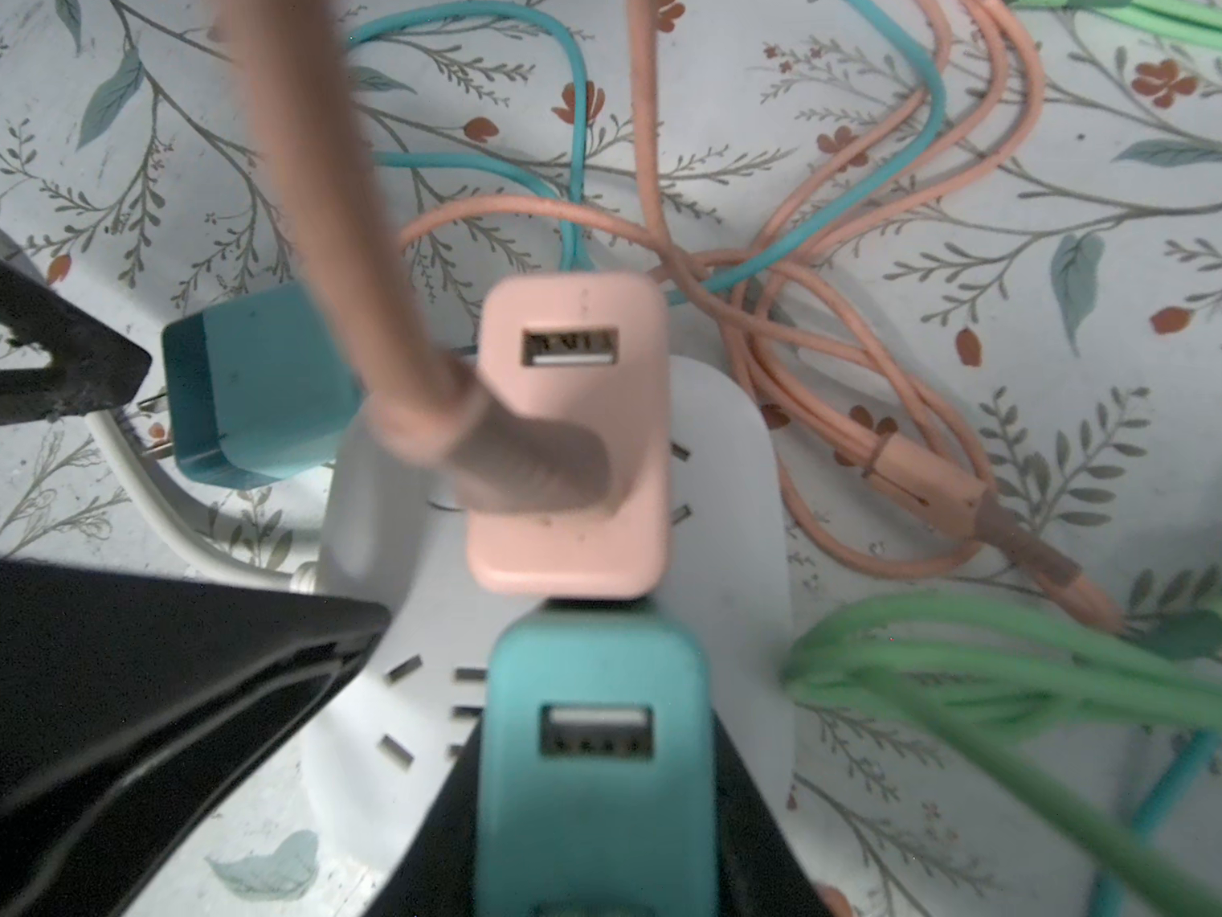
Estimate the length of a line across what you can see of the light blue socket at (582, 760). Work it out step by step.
Actual size: about 2.7 cm
Edges: (480, 760), (713, 760)
Apparent size = 713 - 480 = 233 px
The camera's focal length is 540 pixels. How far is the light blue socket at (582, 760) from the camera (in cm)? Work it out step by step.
Depth = focal length * actual size / apparent size = 540 * 2.7 / 233 = 6.3 cm
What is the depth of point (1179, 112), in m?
0.151
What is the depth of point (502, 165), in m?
0.167
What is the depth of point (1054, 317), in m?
0.142
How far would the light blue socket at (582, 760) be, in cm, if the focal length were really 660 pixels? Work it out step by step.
Depth = focal length * actual size / apparent size = 660 * 2.7 / 233 = 7.6 cm
